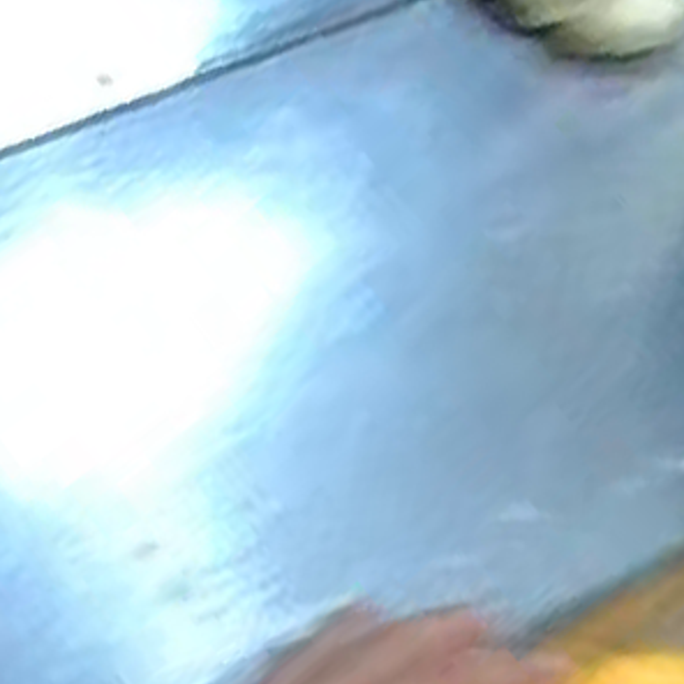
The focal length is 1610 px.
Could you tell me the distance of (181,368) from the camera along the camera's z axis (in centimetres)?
66.3

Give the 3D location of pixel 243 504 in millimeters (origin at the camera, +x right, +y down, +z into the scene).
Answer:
(-38, 63, 627)

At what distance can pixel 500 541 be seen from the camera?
61.9cm

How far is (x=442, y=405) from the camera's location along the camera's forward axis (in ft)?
2.159

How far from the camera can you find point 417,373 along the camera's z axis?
667 millimetres

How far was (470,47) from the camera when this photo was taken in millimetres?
783

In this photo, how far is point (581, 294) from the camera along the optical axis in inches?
27.29

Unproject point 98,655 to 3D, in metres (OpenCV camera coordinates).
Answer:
(-0.091, 0.117, 0.602)

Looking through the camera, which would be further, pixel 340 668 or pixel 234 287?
pixel 234 287

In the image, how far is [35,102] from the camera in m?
0.767

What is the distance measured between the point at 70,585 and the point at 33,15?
31.2cm

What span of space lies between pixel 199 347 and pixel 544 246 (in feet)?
0.522

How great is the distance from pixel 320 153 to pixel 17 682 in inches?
11.10

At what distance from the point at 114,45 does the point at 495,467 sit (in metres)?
0.302

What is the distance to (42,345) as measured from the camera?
2.193 ft

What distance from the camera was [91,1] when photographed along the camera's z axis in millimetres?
797

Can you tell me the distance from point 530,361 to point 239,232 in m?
0.140

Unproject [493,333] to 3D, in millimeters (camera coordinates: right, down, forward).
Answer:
(63, -4, 679)

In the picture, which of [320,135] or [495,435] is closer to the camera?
[495,435]

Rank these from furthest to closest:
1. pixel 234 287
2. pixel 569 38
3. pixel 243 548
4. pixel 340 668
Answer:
pixel 569 38 > pixel 234 287 > pixel 243 548 > pixel 340 668

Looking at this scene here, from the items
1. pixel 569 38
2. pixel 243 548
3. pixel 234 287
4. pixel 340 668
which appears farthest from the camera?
pixel 569 38

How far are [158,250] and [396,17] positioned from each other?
0.625 feet

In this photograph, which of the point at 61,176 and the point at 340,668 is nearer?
the point at 340,668
